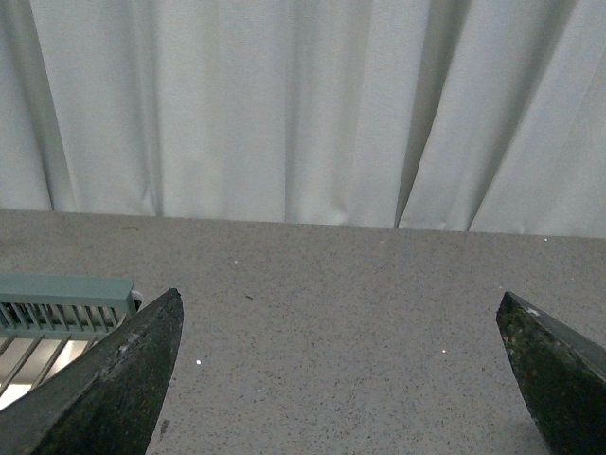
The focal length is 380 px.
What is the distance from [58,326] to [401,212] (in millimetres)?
530

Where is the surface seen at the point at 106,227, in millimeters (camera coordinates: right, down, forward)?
(-314, -8, 602)

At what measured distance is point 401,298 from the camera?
1.657 feet

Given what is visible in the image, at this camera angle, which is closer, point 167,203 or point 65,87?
point 65,87

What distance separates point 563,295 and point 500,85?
310mm

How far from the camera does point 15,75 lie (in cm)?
52.8

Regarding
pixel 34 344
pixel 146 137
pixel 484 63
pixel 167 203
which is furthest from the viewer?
pixel 167 203

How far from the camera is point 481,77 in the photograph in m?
0.511

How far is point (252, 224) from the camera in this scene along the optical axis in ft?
2.078

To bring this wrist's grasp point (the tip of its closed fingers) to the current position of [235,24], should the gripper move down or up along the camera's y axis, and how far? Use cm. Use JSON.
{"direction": "up", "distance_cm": 28.5}

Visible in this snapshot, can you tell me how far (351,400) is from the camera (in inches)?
14.84

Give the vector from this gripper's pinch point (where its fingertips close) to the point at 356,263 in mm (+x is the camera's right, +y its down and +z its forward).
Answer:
(69, 26, 460)

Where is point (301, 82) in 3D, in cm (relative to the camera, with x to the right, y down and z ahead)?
(-0.2, -20.9, 52.5)

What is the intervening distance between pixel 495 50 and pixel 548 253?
336 millimetres

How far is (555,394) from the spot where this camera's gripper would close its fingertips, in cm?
5.1

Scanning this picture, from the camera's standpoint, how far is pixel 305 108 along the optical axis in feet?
1.781

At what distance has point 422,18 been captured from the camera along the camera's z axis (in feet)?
1.548

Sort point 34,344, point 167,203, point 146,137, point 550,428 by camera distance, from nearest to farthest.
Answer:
1. point 550,428
2. point 34,344
3. point 146,137
4. point 167,203

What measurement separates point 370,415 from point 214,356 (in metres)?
0.173

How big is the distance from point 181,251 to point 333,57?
349 mm

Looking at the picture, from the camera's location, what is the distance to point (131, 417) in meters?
0.075

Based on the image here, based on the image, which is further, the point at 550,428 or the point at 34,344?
the point at 34,344

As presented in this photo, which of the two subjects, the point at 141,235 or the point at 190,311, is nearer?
the point at 190,311

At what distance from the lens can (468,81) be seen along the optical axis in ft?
1.669

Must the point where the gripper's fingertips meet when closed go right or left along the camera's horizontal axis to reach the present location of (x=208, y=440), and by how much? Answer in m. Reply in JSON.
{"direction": "left", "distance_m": 0.094}

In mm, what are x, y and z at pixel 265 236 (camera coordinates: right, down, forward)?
(-59, 5, 604)

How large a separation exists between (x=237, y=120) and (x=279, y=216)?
17.1cm
